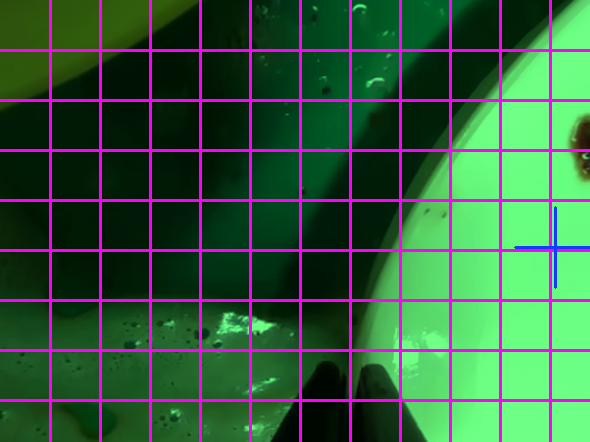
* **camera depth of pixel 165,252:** 9 centimetres
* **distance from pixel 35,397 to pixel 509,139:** 10 centimetres
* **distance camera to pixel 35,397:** 10 centimetres
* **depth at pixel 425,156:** 9 centimetres
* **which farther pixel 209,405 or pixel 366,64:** Pixel 209,405
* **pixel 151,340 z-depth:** 10 centimetres
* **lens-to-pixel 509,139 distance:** 9 centimetres
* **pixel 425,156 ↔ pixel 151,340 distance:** 6 centimetres
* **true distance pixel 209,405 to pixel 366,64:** 8 centimetres
